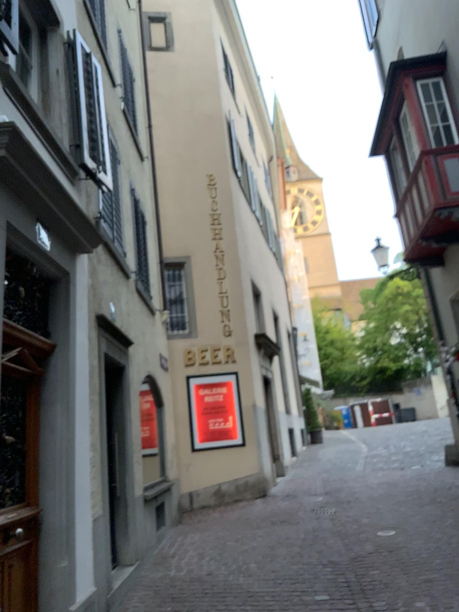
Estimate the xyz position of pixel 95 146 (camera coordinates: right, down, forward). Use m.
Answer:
(-1.16, -1.37, 4.43)

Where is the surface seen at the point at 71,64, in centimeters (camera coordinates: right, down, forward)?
(-136, -205, 441)

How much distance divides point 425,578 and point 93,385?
3181 mm

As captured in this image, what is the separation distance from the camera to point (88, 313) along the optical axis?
3.98 m

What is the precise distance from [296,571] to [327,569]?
0.29m

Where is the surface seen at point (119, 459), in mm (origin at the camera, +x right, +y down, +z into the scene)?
(-1040, 1451, 4828)

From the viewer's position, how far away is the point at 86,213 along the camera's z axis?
13.3ft

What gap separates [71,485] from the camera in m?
3.47

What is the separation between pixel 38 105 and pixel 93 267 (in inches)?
52.8

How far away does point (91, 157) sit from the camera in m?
4.33

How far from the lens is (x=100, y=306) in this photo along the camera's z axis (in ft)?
15.1

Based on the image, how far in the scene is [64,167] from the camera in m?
3.80

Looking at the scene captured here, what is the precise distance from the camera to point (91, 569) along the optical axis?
3666 millimetres

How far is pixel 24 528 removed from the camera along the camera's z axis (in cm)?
295

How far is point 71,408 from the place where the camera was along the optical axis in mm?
3559
